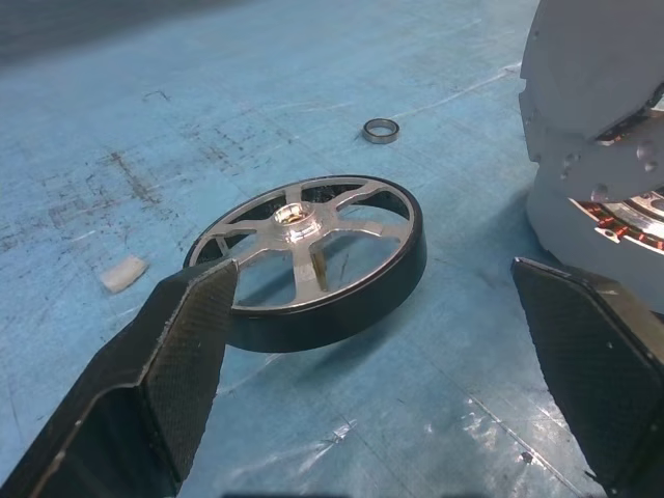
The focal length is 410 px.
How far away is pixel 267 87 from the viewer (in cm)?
27.2

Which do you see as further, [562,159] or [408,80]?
[408,80]

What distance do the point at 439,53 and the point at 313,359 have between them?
0.840ft

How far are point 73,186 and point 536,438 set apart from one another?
0.759 ft

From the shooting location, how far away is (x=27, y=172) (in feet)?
0.72

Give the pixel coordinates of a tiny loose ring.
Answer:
[381,130]

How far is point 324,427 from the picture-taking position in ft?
0.40

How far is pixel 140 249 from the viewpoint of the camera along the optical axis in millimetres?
176

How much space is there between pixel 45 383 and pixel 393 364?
0.12 metres

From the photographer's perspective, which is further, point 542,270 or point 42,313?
point 42,313

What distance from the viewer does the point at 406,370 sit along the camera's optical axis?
134 millimetres

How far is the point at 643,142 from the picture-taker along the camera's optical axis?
11.3cm

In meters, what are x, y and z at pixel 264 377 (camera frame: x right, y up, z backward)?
(-0.023, -0.041, -0.134)

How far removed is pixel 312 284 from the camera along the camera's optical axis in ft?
0.39

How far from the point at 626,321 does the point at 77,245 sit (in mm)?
198

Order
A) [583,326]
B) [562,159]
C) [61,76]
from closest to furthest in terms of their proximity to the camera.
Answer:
1. [583,326]
2. [562,159]
3. [61,76]

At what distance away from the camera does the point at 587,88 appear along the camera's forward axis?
122mm

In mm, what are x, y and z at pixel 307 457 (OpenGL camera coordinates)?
(-7, -59, -117)
